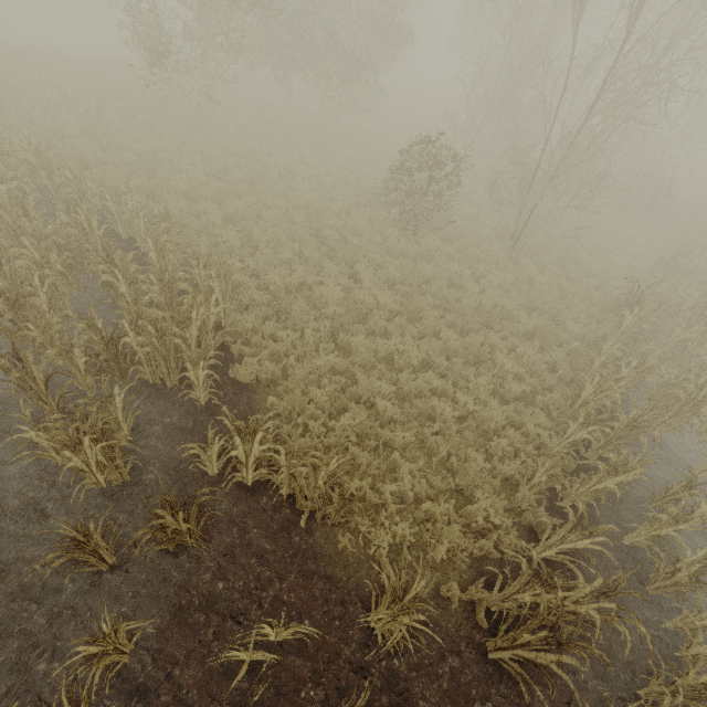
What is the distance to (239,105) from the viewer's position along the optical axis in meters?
18.7

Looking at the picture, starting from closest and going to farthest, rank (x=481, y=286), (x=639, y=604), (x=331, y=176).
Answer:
(x=639, y=604)
(x=481, y=286)
(x=331, y=176)

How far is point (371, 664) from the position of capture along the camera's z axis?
450 centimetres

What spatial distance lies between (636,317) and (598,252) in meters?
7.08

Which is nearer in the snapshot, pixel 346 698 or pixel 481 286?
pixel 346 698

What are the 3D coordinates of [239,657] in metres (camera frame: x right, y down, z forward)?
(-1.30, 3.45, 4.01)

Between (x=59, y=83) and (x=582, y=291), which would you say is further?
(x=59, y=83)

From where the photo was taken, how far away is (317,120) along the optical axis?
840 inches

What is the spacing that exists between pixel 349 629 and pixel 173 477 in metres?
3.38

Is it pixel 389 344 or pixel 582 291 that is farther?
pixel 582 291

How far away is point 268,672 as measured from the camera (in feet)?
14.0

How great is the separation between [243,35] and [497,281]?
13.9 meters

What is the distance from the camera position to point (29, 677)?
3846 millimetres

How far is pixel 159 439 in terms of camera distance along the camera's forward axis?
5.98 meters

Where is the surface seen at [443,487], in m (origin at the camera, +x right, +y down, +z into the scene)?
(1.60, 2.38, 6.28)

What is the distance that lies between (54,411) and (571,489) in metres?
9.06

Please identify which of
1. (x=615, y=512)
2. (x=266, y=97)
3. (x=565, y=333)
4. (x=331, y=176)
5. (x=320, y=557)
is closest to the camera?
(x=320, y=557)

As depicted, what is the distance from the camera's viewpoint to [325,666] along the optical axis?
4395 mm

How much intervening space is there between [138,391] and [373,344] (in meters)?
4.94

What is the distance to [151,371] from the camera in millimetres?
6508

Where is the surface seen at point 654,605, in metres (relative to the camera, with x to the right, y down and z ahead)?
(4.93, 4.14, 5.79)

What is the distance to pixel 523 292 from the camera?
1129 centimetres

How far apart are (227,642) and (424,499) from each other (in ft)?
11.5
